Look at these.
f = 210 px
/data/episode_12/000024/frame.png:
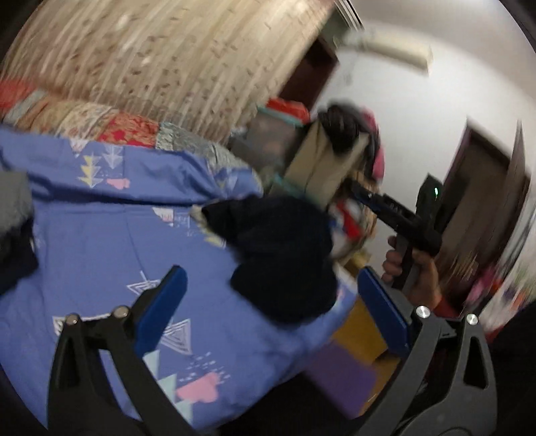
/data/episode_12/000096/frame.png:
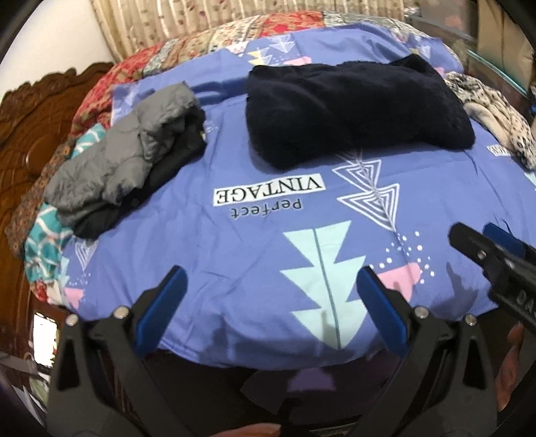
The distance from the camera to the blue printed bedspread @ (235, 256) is 9.8 in.
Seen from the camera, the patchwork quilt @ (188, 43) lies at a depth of 20.9 in.
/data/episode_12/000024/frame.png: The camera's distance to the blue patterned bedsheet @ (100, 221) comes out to 17.9 in.
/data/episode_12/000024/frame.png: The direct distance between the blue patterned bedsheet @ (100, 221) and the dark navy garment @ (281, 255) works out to 22.8 in.
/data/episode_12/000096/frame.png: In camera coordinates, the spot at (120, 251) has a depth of 11.7 in.
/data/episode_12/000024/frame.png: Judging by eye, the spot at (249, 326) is 17.6 in from the camera.
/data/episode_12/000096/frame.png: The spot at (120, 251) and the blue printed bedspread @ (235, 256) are 9.2 in apart.
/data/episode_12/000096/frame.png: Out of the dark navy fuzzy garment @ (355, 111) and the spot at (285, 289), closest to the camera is the spot at (285, 289).
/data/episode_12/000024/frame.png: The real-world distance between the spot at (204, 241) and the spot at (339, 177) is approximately 30.4 in.
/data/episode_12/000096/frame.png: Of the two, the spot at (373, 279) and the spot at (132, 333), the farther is the spot at (373, 279).
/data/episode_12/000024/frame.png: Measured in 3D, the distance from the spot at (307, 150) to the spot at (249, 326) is 40.2 in.
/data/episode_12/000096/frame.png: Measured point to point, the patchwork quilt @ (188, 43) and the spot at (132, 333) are 33.8 in apart.
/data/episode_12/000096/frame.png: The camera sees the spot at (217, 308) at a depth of 8.3 in.
